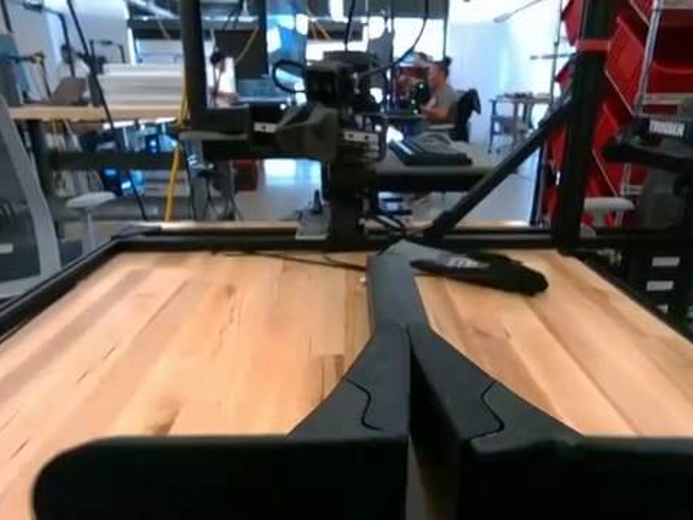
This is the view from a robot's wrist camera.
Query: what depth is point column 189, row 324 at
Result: Estimated at 49.0cm.
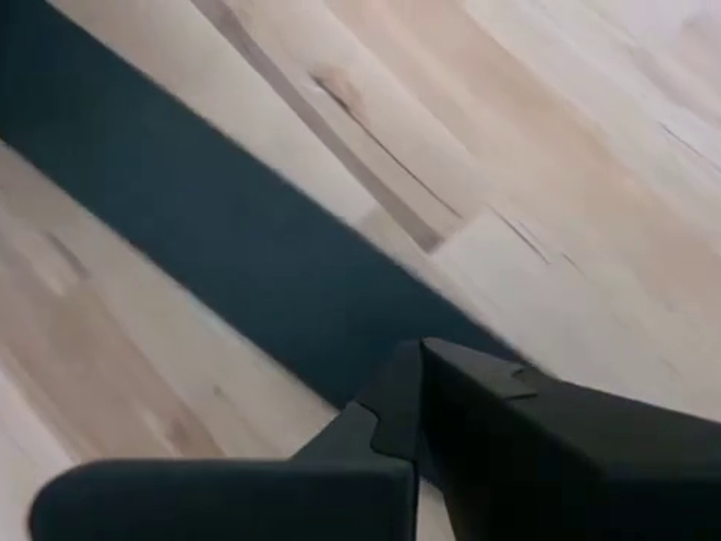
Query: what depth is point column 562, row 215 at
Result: Estimated at 20.4cm.
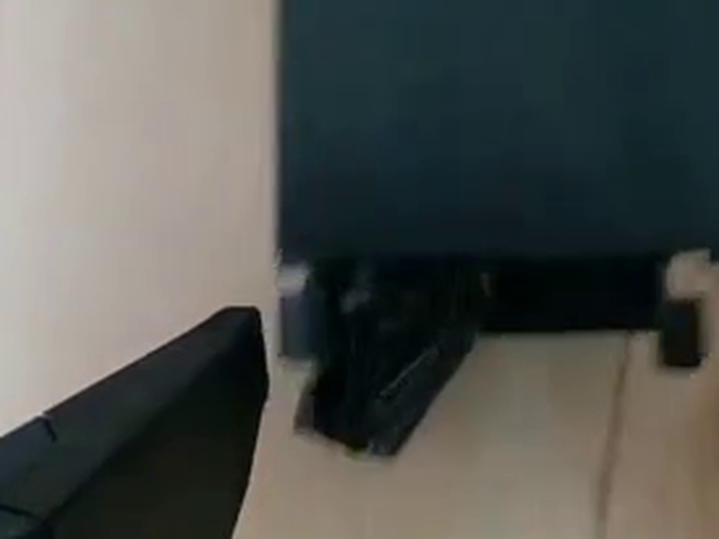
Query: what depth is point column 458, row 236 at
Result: Estimated at 8.1cm.
